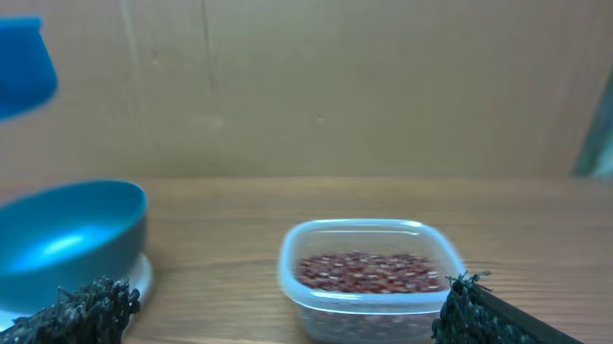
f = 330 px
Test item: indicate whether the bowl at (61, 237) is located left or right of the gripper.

Left.

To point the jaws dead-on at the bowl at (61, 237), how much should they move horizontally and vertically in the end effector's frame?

Left by 10.5 in / down by 5.8 in.

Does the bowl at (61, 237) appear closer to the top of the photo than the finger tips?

Yes.

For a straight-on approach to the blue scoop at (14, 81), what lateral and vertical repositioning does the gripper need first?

Left by 6.1 in / up by 1.8 in.

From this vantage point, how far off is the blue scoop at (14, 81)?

7.1 in.

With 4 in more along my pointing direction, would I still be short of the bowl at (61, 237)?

Yes.

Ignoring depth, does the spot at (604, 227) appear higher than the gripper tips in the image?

Yes.

